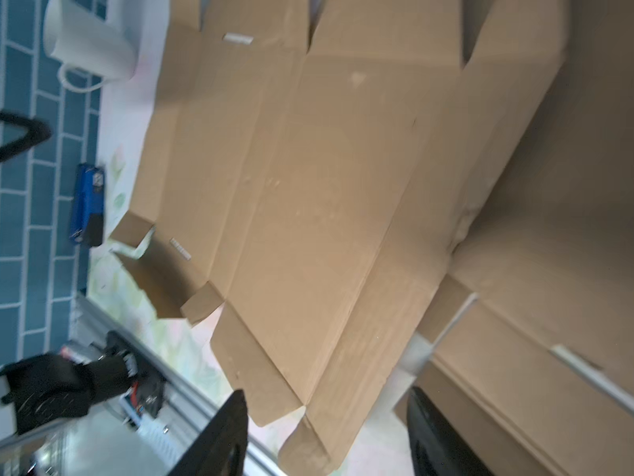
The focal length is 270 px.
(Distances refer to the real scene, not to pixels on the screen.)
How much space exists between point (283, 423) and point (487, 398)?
8.10 inches

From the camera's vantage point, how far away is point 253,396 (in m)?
0.299

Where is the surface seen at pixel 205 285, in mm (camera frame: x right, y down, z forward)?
(-152, 61, 368)

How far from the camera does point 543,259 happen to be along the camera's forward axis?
0.171m

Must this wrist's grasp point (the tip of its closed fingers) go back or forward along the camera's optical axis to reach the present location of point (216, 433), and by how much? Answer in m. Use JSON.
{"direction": "back", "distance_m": 0.020}

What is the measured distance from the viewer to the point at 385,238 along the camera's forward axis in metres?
0.227

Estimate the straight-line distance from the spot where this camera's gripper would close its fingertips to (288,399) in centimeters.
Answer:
21.5

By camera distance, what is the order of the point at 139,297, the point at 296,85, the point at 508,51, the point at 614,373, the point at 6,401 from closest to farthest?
1. the point at 614,373
2. the point at 508,51
3. the point at 296,85
4. the point at 6,401
5. the point at 139,297

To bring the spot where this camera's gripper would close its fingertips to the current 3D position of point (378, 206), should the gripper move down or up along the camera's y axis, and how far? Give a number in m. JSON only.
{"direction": "up", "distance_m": 0.079}

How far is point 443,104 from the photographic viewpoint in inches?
8.17

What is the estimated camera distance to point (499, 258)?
184 millimetres

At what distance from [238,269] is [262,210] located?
0.076m

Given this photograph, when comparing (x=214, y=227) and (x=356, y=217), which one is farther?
(x=214, y=227)

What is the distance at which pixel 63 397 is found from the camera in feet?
1.190

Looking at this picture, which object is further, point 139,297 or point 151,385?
point 139,297

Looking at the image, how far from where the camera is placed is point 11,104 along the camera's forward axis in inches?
20.77

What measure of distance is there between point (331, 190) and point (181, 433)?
0.402 metres

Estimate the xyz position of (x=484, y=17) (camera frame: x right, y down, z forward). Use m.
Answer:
(0.119, -0.147, 0.195)

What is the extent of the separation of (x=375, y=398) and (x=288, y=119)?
10.45 inches

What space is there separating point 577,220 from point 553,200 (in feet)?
0.056

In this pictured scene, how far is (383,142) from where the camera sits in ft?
0.766

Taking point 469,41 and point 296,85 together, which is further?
point 296,85

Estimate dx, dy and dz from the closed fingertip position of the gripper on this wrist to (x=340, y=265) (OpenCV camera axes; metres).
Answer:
(0.022, -0.029, 0.160)

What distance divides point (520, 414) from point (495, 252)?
0.103m

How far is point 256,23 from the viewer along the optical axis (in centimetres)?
32.8

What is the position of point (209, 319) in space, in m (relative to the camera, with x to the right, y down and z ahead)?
(-0.144, 0.104, 0.361)

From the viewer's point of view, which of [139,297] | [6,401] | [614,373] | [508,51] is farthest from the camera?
[139,297]
